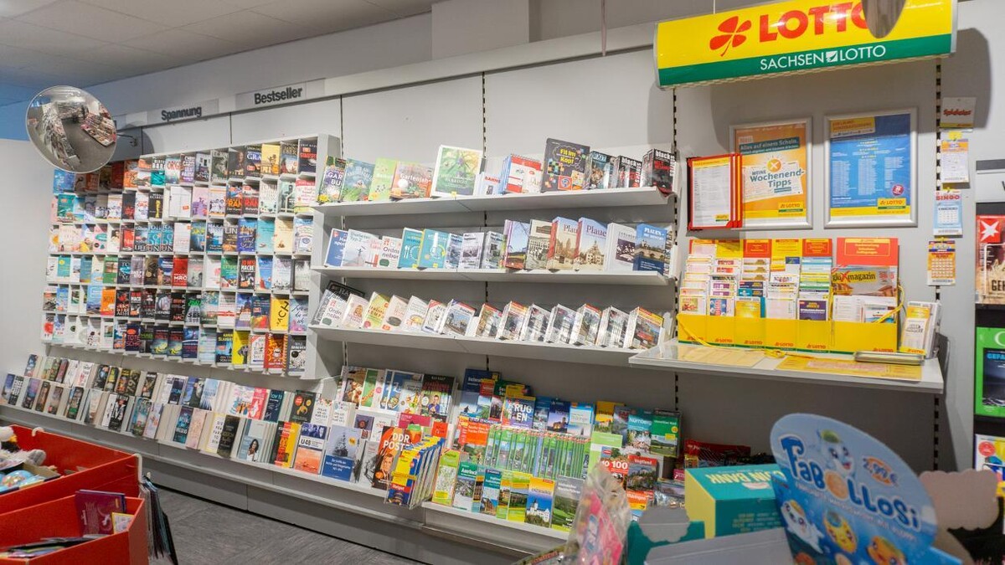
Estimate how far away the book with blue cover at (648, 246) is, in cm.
325.6
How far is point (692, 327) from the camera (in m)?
3.113
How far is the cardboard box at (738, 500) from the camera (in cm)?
117.0
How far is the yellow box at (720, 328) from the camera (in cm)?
303.1
